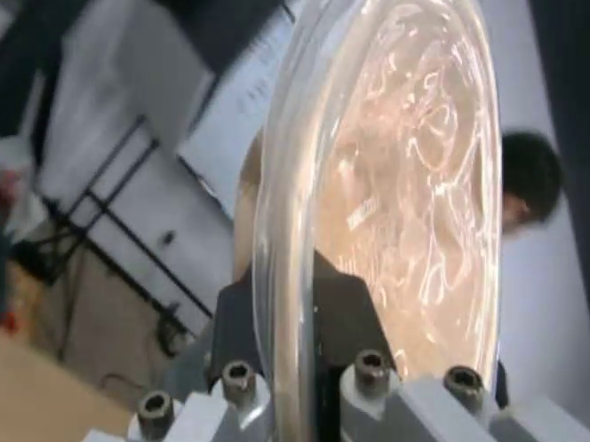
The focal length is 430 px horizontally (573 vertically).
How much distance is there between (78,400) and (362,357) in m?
0.619

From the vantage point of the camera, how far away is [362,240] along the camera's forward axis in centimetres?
19.4

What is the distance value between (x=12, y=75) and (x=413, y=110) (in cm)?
57.6

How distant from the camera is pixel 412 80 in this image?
0.630 feet

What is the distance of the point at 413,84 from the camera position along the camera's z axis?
19.3 centimetres

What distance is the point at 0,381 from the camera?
0.493m

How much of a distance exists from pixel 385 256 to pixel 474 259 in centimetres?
5.1

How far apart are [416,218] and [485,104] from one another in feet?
0.172

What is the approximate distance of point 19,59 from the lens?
553 mm

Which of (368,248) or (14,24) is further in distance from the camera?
(14,24)

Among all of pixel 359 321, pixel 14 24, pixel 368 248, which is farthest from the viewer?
pixel 14 24

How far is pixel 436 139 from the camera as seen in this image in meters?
0.207

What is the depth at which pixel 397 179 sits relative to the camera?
20.1 centimetres

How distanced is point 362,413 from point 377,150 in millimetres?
113

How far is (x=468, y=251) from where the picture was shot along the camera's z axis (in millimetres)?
218

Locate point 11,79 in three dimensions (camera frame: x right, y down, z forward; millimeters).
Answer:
(-389, -147, 556)

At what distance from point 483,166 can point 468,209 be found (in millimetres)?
17

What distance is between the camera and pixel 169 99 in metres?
1.459

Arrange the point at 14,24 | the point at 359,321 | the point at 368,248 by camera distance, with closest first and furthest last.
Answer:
the point at 359,321, the point at 368,248, the point at 14,24

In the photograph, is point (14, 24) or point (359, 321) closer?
point (359, 321)

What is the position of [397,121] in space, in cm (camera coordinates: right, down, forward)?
(4.4, -3.2, 19.6)

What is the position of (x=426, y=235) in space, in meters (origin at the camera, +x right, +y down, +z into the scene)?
(0.060, 0.006, 0.209)
